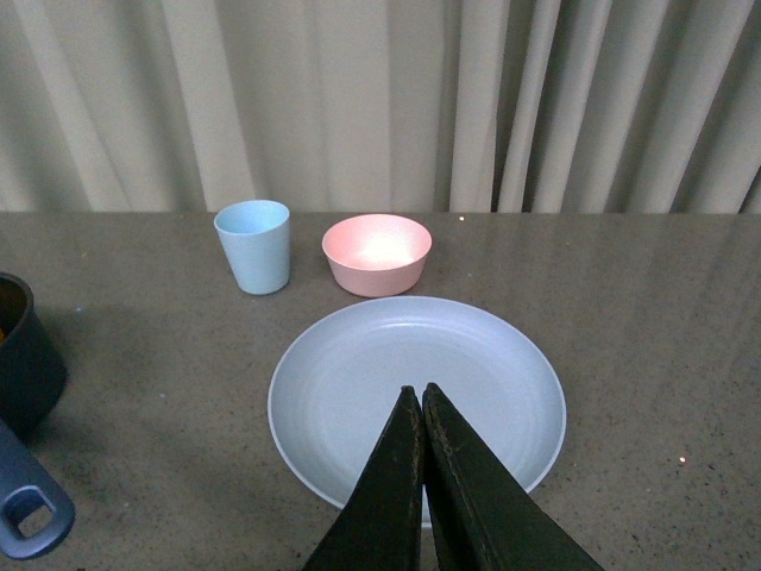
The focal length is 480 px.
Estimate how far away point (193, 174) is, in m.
0.68
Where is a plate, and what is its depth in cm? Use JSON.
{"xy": [341, 374], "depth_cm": 40.7}
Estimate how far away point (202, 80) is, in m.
0.57
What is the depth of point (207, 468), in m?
0.34
